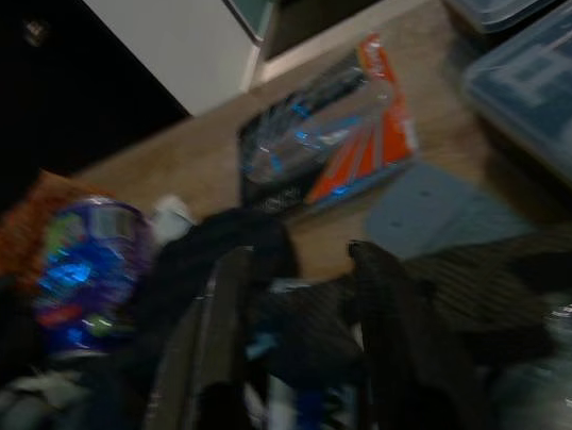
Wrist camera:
1. Between the spot at (338, 192) and the spot at (342, 77), which is further from where the shot was taken?
[A] the spot at (338, 192) [B] the spot at (342, 77)
[B]
2. Which of the spot at (284, 130) or the spot at (401, 330) is the shorter distance from the camera?
[A] the spot at (401, 330) [B] the spot at (284, 130)
[A]
3. Judging by depth only, is the spot at (226, 328) nearer to the viewer than the spot at (347, 91)?
[A] No [B] Yes
[B]
4. If I'm looking through this camera, how far away is the spot at (335, 158)?
[A] 6 inches [B] 10 inches
[B]
5. how far is it the spot at (338, 192) to the spot at (226, 328)
[A] 3 inches [B] 7 inches [C] 2 inches
[B]
